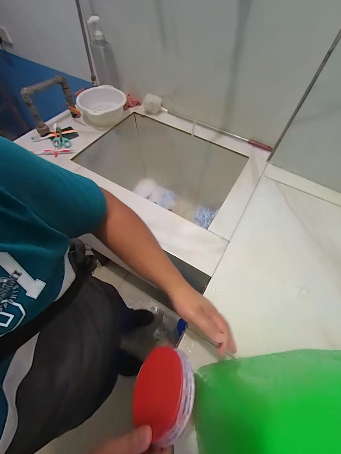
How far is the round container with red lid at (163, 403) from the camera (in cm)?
31.4
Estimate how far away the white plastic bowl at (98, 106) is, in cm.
87.4
